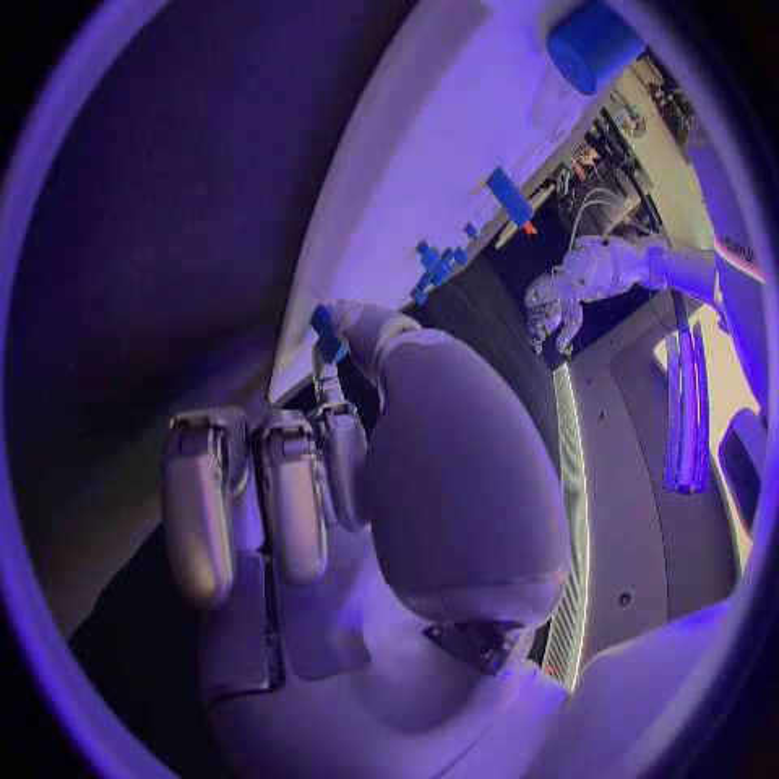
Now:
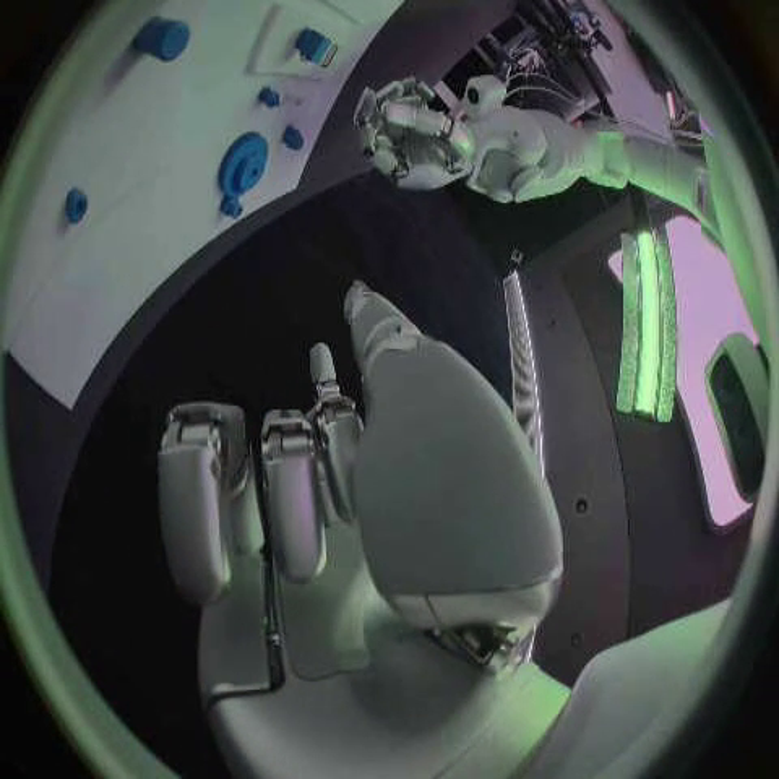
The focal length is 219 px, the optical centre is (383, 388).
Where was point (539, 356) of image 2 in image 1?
[588, 450]
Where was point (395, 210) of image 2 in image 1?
[464, 301]
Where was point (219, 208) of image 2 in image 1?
[410, 291]
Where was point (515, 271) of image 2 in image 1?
[565, 364]
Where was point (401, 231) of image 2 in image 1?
[470, 322]
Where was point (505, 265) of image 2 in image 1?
[556, 357]
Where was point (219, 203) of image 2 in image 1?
[412, 288]
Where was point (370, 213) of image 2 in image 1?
[445, 303]
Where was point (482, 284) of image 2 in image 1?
[536, 377]
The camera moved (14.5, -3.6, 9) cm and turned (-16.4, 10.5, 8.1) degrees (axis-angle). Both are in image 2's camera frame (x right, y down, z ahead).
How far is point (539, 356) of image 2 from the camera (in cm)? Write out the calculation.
In image 1: (588, 450)
Lens distortion: too large to triangulate
Estimated depth ≈ 162.5 cm
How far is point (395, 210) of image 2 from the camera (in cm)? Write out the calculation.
In image 1: (464, 301)
Lens distortion: too large to triangulate
Estimated depth ≈ 126.2 cm
